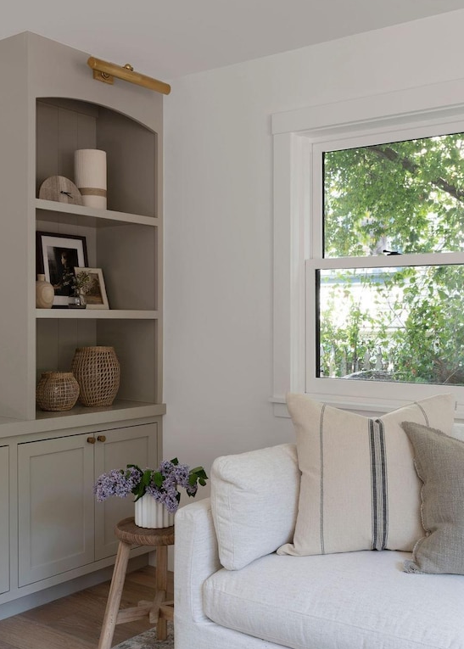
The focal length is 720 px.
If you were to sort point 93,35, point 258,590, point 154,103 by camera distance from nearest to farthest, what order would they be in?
point 258,590
point 93,35
point 154,103

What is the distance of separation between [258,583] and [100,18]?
2.23 meters

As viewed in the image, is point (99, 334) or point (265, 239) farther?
point (99, 334)

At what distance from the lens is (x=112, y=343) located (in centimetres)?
387

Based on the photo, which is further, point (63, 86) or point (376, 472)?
point (63, 86)

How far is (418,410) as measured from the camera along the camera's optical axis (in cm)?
240

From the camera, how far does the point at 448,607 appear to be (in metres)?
1.82

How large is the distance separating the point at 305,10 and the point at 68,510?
233 centimetres

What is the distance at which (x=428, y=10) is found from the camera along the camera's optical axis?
9.11ft

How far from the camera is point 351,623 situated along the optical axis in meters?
1.86

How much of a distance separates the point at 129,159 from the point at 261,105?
837mm

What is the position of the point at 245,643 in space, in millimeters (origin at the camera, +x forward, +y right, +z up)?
(2079, 40, -931)

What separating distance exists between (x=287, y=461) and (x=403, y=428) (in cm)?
40

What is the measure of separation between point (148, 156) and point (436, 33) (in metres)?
1.53

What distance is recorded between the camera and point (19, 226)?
10.1 feet

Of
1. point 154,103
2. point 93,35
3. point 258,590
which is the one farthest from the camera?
point 154,103

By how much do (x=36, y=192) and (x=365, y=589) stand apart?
2369 millimetres

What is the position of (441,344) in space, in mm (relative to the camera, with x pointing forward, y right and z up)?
(2899, 850, -79)

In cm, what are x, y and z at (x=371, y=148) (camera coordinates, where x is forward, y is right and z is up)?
(310, 60, 76)

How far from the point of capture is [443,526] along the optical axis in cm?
205

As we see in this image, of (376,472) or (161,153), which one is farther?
(161,153)

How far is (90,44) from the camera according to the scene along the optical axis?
3.19 meters

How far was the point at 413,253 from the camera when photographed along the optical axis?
2986 mm
